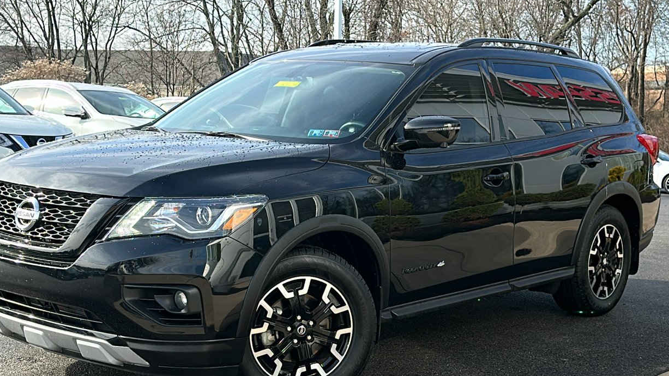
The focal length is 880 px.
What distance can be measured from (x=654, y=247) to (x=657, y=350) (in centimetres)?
515

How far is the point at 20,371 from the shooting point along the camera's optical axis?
4649mm

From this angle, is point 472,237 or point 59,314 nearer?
point 59,314

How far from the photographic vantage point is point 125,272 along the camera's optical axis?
370cm

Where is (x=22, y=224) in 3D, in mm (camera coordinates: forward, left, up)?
(3998, 1431, -166)

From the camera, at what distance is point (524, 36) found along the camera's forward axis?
126ft

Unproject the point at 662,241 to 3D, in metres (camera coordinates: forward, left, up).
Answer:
(11.14, -4.13, -0.68)

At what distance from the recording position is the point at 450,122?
4607mm

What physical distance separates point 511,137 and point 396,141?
1129 millimetres

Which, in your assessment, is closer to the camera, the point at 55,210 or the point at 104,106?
the point at 55,210

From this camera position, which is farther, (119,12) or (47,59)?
(119,12)

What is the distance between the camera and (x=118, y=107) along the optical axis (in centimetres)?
1518

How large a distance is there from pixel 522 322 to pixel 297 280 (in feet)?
8.83

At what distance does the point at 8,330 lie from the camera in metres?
4.03

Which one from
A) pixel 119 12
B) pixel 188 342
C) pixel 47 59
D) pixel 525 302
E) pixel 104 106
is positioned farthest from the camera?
pixel 119 12

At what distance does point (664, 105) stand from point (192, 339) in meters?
49.0

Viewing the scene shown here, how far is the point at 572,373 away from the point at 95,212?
2.91 meters

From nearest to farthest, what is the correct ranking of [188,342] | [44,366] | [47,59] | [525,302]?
1. [188,342]
2. [44,366]
3. [525,302]
4. [47,59]

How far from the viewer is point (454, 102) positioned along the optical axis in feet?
17.2

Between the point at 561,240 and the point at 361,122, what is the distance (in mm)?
1922

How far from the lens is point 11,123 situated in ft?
38.8

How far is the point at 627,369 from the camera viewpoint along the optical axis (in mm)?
5201

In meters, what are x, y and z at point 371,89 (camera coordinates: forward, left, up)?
(4.98, -0.21, 0.56)
